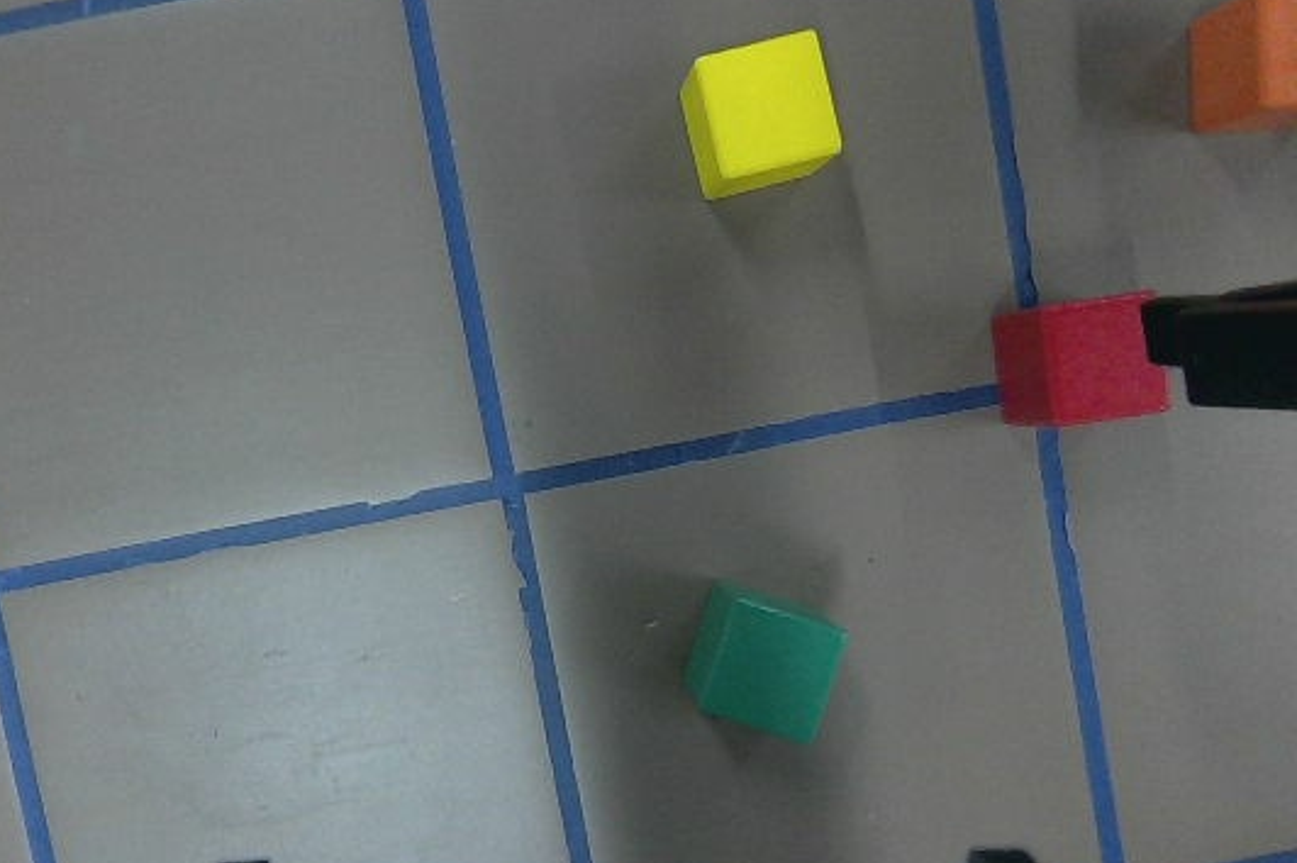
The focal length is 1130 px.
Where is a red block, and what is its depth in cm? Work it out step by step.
Pixel: (1071, 362)
Edge pixels: (1072, 303), (1088, 419)
Size in pixels = sqrt((1088 - 1072)^2 + (419 - 303)^2) = 117 px
Actual size ≈ 4.7 cm
Depth = focal length * actual size / size in pixels = 1130 * 4.7 / 117 = 45.4 cm
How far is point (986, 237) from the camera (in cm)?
50.0
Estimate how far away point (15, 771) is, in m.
0.512
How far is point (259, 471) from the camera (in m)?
0.504
